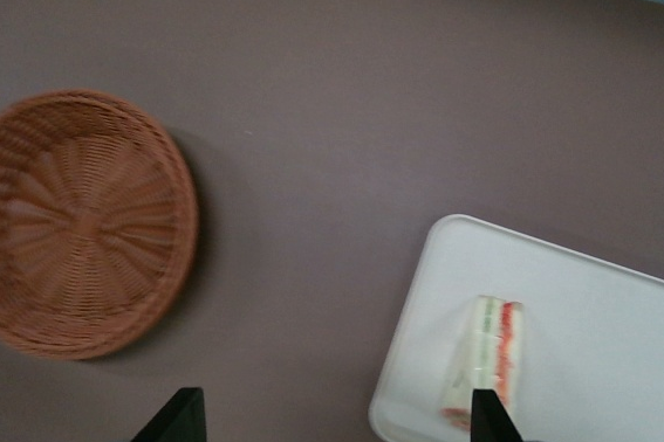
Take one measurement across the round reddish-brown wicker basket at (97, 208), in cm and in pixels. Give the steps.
Actual span ≈ 28.3 cm
Edge pixels: (97, 92), (97, 356)
Span in the image = 356 - 92 = 264 px
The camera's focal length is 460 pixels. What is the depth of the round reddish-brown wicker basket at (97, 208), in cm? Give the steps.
Distance from the camera = focal length × actual span / span in the image = 460 × 28.3 / 264 = 49.3 cm
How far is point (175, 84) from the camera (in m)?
0.540
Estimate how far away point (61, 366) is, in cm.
53.5
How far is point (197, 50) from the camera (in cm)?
53.9
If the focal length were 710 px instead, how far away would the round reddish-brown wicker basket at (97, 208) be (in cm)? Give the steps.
Distance from the camera = focal length × actual span / span in the image = 710 × 28.3 / 264 = 76.1 cm
